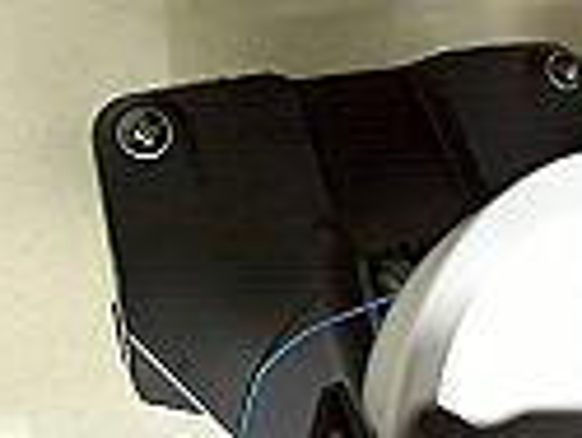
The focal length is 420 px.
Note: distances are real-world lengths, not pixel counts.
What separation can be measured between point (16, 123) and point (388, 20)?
2.364ft

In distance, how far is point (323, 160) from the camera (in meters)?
0.50

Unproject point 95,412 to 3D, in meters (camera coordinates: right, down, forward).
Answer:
(-0.303, 0.300, 0.656)

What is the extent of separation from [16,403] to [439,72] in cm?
76.7

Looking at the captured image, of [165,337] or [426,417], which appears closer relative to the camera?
[426,417]

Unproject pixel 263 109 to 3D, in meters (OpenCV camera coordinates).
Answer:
(-0.031, -0.120, 0.464)

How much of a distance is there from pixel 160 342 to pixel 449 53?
48.5cm

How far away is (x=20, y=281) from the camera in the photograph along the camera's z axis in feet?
2.17

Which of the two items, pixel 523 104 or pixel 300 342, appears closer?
pixel 300 342

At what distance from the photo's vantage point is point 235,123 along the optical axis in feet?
1.49

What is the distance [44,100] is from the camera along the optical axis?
2.318 ft

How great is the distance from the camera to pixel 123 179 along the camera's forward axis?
42.2 centimetres

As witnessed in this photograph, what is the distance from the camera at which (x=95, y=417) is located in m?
0.66

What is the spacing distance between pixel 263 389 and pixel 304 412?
4.3 centimetres

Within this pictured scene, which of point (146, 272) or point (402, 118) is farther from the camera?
point (402, 118)

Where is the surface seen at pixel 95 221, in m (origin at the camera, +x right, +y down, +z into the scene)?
(-0.320, 0.004, 0.693)

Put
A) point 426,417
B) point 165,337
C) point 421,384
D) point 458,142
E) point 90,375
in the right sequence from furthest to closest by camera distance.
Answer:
1. point 90,375
2. point 458,142
3. point 165,337
4. point 421,384
5. point 426,417

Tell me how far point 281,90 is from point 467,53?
0.851 ft

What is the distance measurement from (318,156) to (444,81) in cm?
18.9

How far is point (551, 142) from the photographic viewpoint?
20.88 inches

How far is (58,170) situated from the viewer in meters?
0.69

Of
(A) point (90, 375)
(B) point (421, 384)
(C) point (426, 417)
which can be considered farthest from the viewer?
(A) point (90, 375)

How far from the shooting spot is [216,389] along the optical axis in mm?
382
